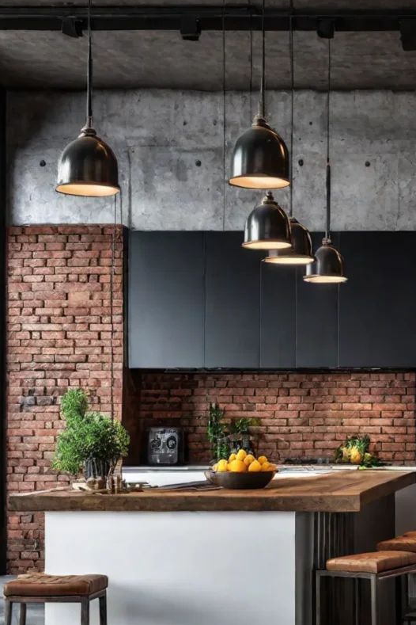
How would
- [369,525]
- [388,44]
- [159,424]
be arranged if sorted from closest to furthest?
[369,525]
[388,44]
[159,424]

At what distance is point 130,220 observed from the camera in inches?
371

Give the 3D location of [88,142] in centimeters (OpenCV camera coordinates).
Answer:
(-51, -72, 456)

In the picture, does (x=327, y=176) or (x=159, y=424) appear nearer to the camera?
(x=327, y=176)

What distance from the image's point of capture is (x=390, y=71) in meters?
8.81

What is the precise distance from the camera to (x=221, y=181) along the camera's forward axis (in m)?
9.39

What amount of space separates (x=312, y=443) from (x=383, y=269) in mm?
1703

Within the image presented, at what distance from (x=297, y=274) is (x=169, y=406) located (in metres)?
1.71

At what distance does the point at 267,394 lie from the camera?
31.3 feet

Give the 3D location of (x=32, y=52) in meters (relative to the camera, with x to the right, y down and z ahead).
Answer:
(-1.38, -2.04, 8.55)

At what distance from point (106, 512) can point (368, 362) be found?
4.22 metres

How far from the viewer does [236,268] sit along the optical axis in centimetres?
911

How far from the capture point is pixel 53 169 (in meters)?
9.50

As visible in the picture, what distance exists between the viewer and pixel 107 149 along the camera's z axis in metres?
4.59

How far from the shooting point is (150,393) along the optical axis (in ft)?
31.7

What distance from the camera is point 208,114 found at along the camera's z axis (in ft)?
31.1

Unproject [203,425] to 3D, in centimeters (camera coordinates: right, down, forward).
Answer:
(-4, 102, 960)

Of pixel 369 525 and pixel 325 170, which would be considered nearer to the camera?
pixel 369 525

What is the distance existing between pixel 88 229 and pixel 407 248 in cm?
274

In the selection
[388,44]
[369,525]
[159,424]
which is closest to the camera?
[369,525]

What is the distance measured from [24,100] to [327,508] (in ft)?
19.2

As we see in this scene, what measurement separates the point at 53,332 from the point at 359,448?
2.82 m
